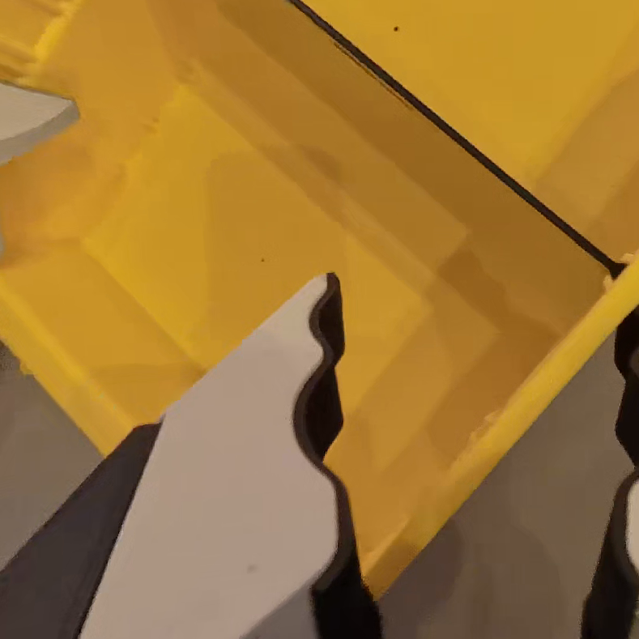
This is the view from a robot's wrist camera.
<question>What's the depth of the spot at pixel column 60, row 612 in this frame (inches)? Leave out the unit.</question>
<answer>2.9</answer>
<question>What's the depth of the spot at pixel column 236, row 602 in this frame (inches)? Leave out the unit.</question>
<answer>2.8</answer>
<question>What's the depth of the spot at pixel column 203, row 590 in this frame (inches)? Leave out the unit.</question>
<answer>2.9</answer>
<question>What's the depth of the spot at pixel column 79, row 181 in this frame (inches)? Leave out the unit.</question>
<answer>10.9</answer>
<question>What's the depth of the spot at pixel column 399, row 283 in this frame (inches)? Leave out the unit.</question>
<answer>9.0</answer>
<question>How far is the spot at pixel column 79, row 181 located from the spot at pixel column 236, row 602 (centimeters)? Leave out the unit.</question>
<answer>23.3</answer>
